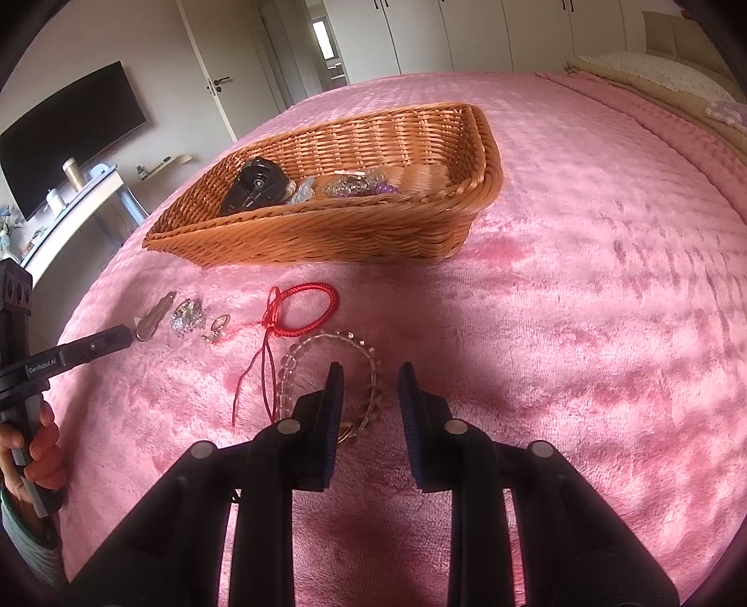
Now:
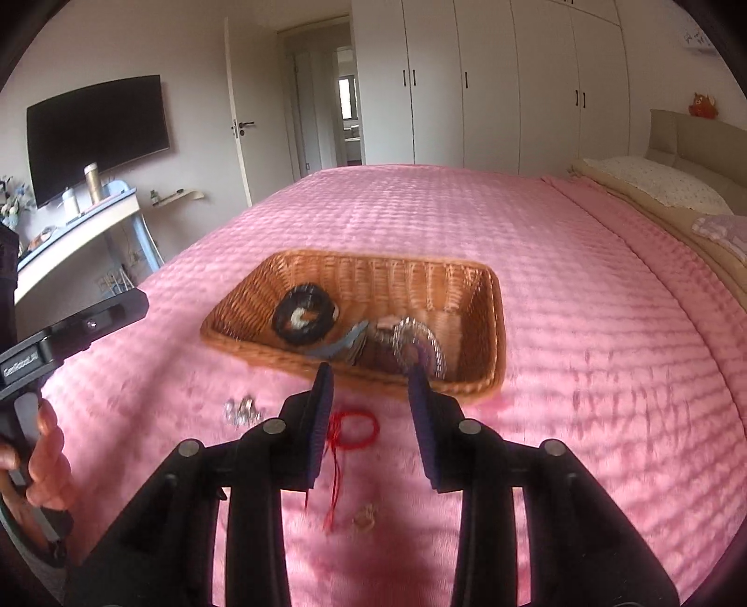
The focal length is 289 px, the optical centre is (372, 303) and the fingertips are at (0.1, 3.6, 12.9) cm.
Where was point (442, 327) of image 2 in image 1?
[424, 177]
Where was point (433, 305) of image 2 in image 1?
[411, 158]
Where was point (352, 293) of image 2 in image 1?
[315, 168]
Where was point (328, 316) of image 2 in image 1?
[281, 189]
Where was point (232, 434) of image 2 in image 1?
[177, 345]
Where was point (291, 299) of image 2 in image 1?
[240, 183]
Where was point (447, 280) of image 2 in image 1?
[422, 128]
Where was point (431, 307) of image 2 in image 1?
[408, 162]
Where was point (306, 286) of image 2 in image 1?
[253, 161]
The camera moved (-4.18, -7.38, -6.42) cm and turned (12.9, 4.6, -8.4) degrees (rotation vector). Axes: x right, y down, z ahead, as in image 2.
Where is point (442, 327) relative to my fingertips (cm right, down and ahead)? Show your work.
Match in image 1: (424, 177)
Lens distortion: too large to triangulate
Estimated depth ≈ 31.6 cm
Right of the camera = (x - centre x) · depth / focal length = (442 - 372) · 31.6 / 289 = 7.7 cm
Down from the camera = (y - centre y) · depth / focal length = (327 - 303) · 31.6 / 289 = 2.6 cm
Offset = (right, down, depth) - fingertips = (7.7, 2.6, 31.6) - (0.1, 3.6, 12.9) = (7.6, -1.0, 18.7) cm
Between the fingers? no
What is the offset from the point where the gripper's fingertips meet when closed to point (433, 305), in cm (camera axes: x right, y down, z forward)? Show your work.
Match in image 1: (411, 158)
Lens distortion: too large to triangulate
Estimated depth ≈ 34.5 cm
Right of the camera ≈ 7.5 cm
Down from the camera ≈ 0.1 cm
Offset = (right, down, depth) - fingertips = (7.5, 0.1, 34.5) - (0.1, 3.6, 12.9) = (7.4, -3.5, 21.6) cm
Between the fingers? no
